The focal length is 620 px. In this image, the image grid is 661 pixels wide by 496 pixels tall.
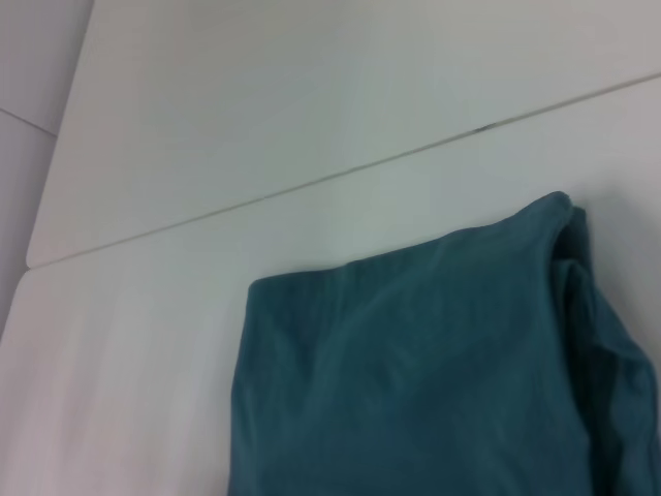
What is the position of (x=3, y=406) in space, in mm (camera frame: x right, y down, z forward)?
(-395, 186, 749)

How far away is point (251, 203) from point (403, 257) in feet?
0.626

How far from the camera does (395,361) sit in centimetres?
40.3

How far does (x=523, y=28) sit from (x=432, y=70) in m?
0.071

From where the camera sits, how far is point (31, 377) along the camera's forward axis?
0.724 metres

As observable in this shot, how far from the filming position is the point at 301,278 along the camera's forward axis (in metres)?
0.486

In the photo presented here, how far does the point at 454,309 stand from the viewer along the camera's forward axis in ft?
1.268

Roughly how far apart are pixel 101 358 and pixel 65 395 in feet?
0.217

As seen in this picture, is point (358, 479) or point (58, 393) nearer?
point (358, 479)

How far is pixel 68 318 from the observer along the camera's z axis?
2.344 feet

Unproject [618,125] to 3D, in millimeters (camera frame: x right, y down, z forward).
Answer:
(160, -71, 360)

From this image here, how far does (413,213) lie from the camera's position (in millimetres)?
436

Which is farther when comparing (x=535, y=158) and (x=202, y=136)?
(x=202, y=136)

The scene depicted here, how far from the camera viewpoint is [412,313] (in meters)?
0.407

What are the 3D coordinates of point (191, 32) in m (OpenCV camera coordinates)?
(-0.175, -0.262, 0.758)

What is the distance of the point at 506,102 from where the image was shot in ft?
1.366

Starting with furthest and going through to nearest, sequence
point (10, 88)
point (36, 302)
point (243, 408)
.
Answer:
point (10, 88) → point (36, 302) → point (243, 408)

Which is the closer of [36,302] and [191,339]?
[191,339]

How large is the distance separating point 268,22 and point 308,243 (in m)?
0.283

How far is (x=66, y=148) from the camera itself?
891mm

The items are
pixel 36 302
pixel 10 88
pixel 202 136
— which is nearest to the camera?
pixel 202 136

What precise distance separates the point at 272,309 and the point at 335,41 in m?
0.249

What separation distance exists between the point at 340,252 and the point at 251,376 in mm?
119
